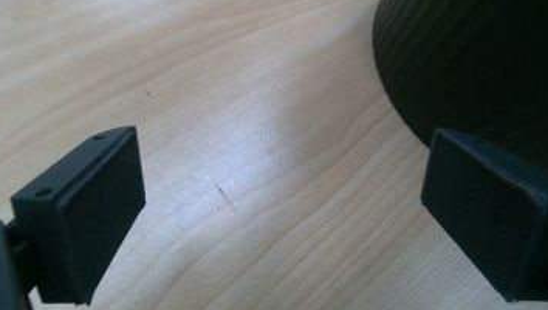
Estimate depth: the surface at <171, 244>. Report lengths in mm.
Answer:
Its depth is about 164 mm.
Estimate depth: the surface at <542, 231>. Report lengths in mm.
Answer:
Its depth is about 67 mm.
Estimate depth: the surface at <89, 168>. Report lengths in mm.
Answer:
Its depth is about 75 mm.
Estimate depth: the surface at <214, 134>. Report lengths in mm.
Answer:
Its depth is about 188 mm.
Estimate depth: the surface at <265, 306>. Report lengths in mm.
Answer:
Its depth is about 161 mm.
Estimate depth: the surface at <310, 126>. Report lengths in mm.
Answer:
Its depth is about 199 mm.
